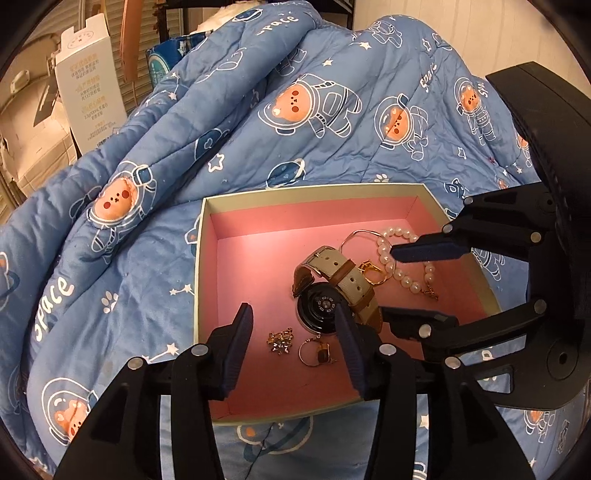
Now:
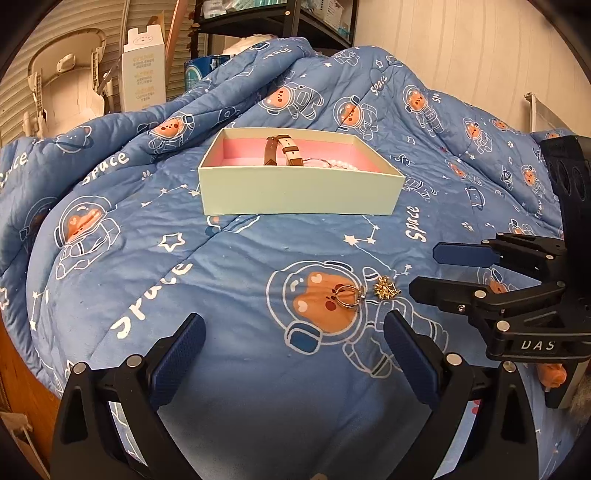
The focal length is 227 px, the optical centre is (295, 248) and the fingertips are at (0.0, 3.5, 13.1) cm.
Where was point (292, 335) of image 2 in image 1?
out of view
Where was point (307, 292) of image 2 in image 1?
out of view
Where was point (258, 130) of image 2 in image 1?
[265, 194]
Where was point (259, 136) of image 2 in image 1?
[267, 203]
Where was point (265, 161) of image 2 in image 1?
[297, 283]
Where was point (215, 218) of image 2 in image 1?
[248, 430]
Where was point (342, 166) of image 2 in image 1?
[402, 236]
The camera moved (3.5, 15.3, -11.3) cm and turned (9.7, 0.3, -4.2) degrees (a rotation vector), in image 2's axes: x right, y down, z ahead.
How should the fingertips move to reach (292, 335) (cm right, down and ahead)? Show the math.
Same point in image 1: out of view, so can't triangulate
Estimated depth ≈ 12.2 cm
Right of the camera ≈ -0.1 cm
Down from the camera ≈ 4.9 cm
From the fingertips = (right, down, depth) - fingertips = (-0.1, 4.9, 12.2) - (0.0, 3.5, 13.1) = (-0.1, 1.4, -0.9) cm
Between the fingers? maybe
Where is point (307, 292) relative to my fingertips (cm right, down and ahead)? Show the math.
Same point in image 1: out of view, so can't triangulate
Estimated depth ≈ 14.7 cm
Right of the camera = (x - centre x) * depth / focal length = (307 - 295) * 14.7 / 227 = 0.8 cm
Down from the camera = (y - centre y) * depth / focal length = (292 - 248) * 14.7 / 227 = 2.8 cm
From the fingertips = (right, down, depth) - fingertips = (0.8, 2.8, 14.7) - (0.0, 3.5, 13.1) = (0.8, -0.7, 1.6) cm
Between the fingers? no
